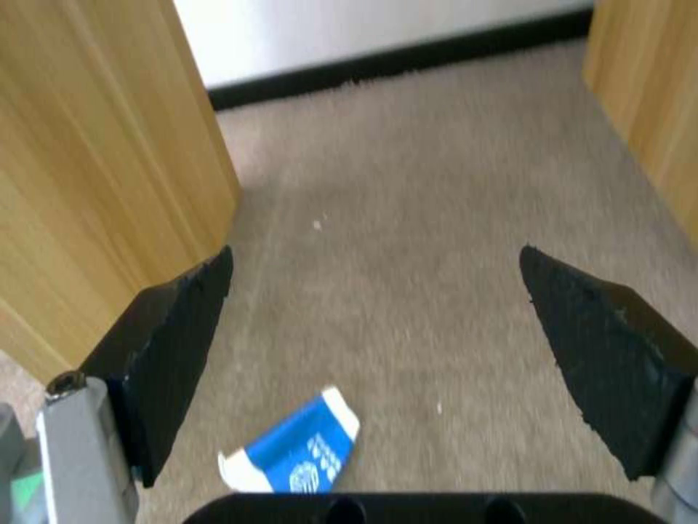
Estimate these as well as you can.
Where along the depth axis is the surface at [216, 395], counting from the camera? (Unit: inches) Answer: about 17.5 inches
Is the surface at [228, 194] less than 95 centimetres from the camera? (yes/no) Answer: yes
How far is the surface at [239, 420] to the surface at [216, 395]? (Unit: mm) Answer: about 47 millimetres
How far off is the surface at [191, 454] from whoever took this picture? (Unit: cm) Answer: about 40.8 centimetres
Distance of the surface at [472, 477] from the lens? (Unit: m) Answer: about 0.340 metres
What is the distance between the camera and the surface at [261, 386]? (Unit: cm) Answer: about 43.9 centimetres
